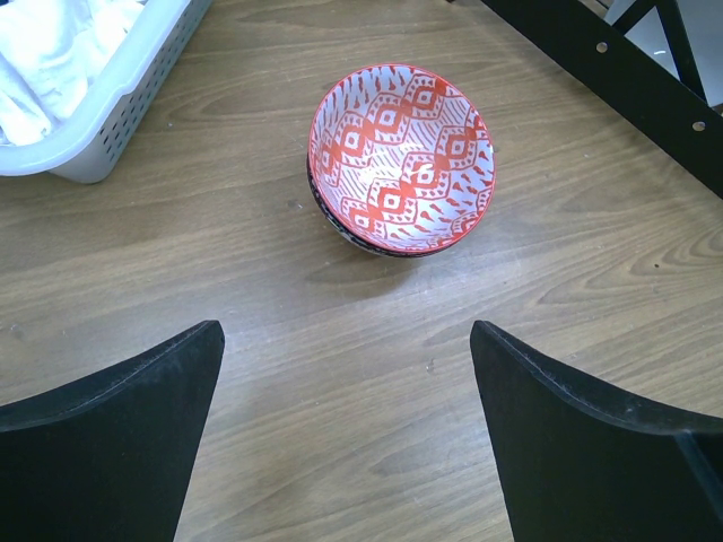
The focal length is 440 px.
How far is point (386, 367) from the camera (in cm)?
30.8
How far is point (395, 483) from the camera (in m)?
0.291
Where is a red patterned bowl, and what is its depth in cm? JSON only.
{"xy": [400, 164], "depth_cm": 31.0}
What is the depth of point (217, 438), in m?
0.279
